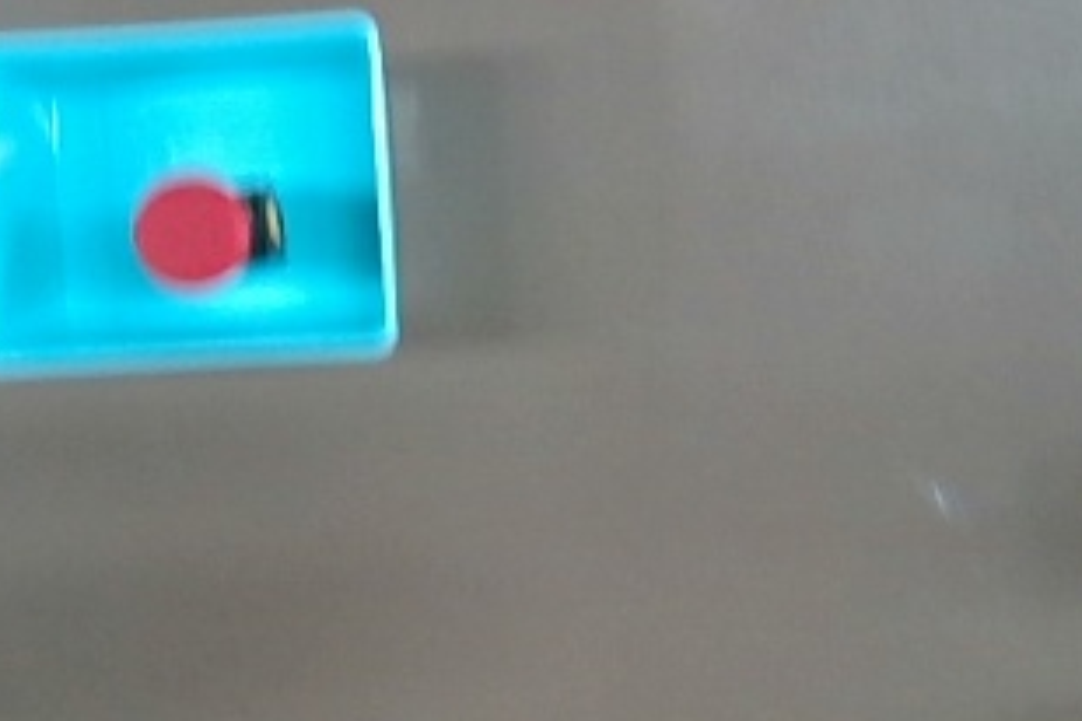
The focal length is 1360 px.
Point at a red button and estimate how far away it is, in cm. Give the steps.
Pixel: (190, 232)
Endpoints: (134, 232), (250, 232)
Apparent size = 250 − 134 = 116 px
Actual size ≈ 3.8 cm
Distance from the camera = focal length × actual size ÷ apparent size = 1360 × 3.8 ÷ 116 = 44.6 cm
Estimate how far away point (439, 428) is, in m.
0.517
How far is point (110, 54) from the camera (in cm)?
47.1
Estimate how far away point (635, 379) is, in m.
0.513
